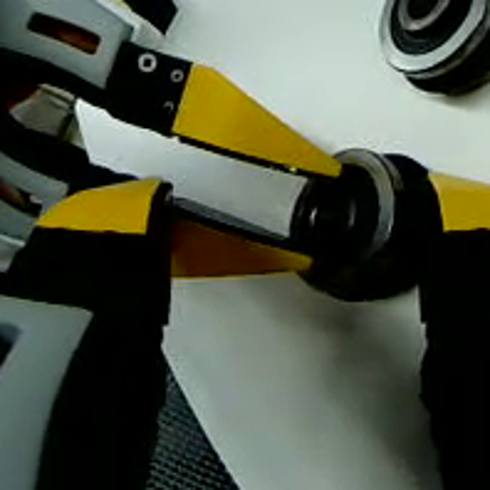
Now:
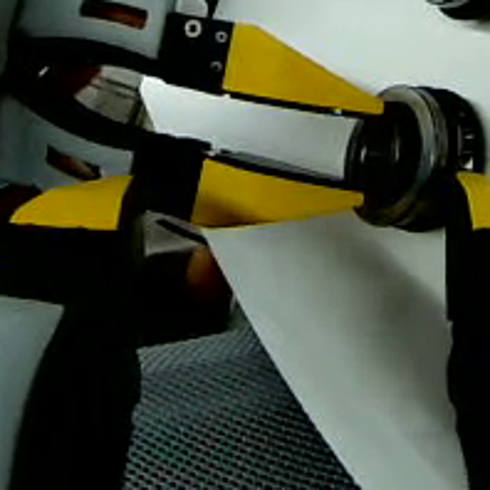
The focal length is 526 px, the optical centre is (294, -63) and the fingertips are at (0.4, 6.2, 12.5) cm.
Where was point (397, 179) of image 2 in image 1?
[349, 245]
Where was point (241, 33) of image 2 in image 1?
[198, 74]
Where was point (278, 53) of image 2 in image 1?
[235, 100]
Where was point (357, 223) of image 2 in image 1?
[300, 287]
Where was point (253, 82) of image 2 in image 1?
[205, 128]
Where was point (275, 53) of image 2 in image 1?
[232, 100]
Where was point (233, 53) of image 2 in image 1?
[188, 95]
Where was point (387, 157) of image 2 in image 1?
[340, 220]
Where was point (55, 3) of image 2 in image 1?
[3, 12]
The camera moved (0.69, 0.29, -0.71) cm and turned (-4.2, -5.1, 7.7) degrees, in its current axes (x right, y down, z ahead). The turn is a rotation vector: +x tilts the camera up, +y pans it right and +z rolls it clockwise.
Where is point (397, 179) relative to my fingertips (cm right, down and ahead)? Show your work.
Match in image 1: (349, 245)
Lens distortion: large, but it mostly cancels out here
Without the rotation = (349, 245) rotated by (4.2, 5.1, -7.7) degrees = (431, 187)
Disparity in x = 431 − 397 = 34 px
Pixels from centre = 431 − 294 = 137 px
Depth = (focal length × move right − pixels from centre × move ahead) ÷ disparity = (526 × 0.69 − 137 × (-0.71)) ÷ 34 = (362.94 − (-97.27)) ÷ 34 = 460.21 ÷ 34 = 13.5 cm
Right of the camera ≈ 2.9 cm
Down from the camera ≈ 6.8 cm
Offset = (right, down, depth) − fingertips = (2.9, 6.8, 13.5) − (0.4, 6.2, 12.5) = (2.5, 0.6, 1.0) cm
Between the fingers? maybe
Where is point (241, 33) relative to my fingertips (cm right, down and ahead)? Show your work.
Match in image 1: (198, 74)
Lens distortion: small
Without the rotation = (198, 74) rotated by (4.2, 5.1, -7.7) degrees = (263, 41)
Disparity in x = 263 − 241 = 22 px
Pixels from centre = 263 − 294 = -31 px
Depth = (focal length × move right − pixels from centre × move ahead) ÷ disparity = (526 × 0.69 − (-31) × (-0.71)) ÷ 22 = (362.94 − 22.01) ÷ 22 = 340.93 ÷ 22 = 15.5 cm
Right of the camera = (x − centre x) × depth ÷ focal length = (241 − 294) × 15.5 ÷ 526 = -1.6 cm
Down from the camera = (y − centre y) × depth ÷ focal length = (33 − (-63)) × 15.5 ÷ 526 = 2.8 cm
Offset = (right, down, depth) − fingertips = (-1.6, 2.8, 15.5) − (0.4, 6.2, 12.5) = (-2.0, -3.4, 3.0) cm
Between the fingers? no
